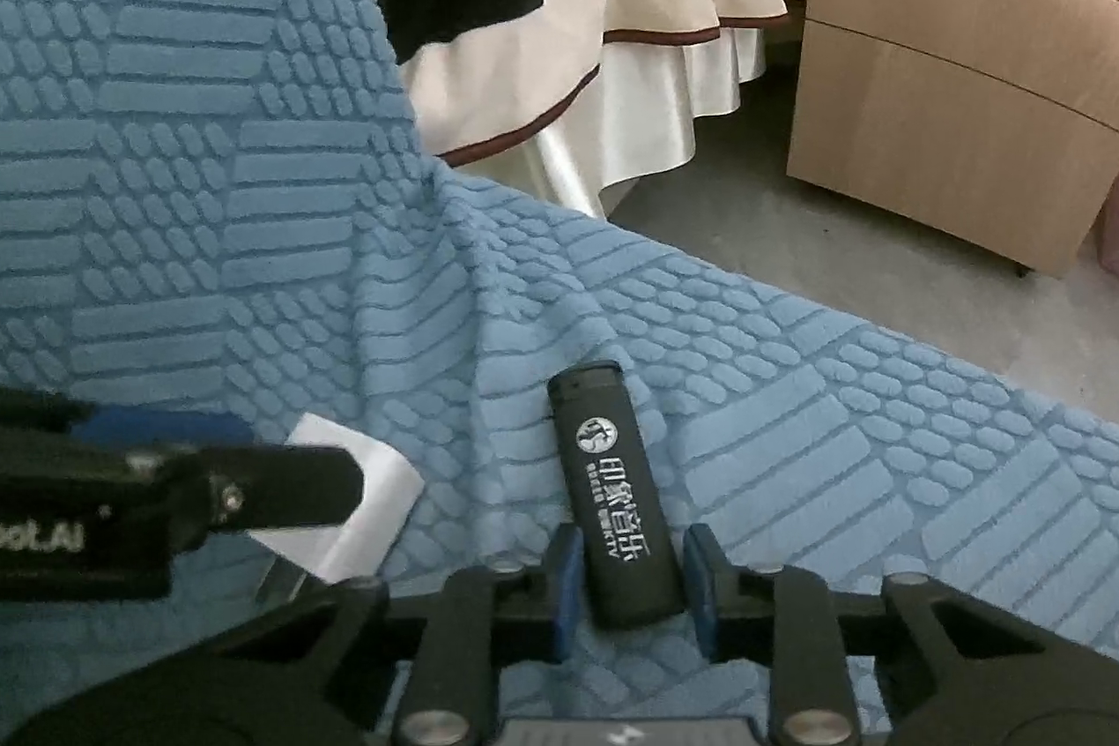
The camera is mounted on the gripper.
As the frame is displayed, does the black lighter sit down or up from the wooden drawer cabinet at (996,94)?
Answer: Down
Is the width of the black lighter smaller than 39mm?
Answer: Yes
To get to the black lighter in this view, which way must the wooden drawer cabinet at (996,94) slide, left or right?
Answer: Left
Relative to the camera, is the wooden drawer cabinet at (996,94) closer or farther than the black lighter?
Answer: Farther
